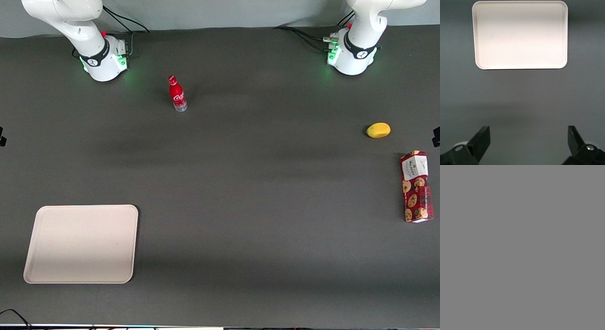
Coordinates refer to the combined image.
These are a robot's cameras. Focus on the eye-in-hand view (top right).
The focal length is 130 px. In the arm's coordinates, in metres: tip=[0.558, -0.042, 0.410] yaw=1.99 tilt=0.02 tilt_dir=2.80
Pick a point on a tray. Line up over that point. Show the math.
Tray: at (521, 65)
Going straight down, the gripper lands at: (532, 84)
Error right in the picture ≈ -0.047 m
Error up in the picture ≈ 0.079 m
Picture right, in the arm's axes = (cos(yaw), sin(yaw)) = (cos(1.99), sin(1.99)) = (-0.407, 0.913)
Picture up, in the arm's axes = (-sin(yaw), cos(yaw)) = (-0.913, -0.407)
Move = error right × picture right + error up × picture up = -0.047 × (-0.407, 0.913) + 0.079 × (-0.913, -0.407) = (-0.053, -0.075) m
Goal = tip + move = (0.558, -0.042) + (-0.053, -0.075) = (0.505, -0.117) m
Distance to move = √((-0.053)² + (-0.075)²) = 0.092 m
Lined up before the move (within 0.02 m)? 0.092 ≥ 0.02, so no
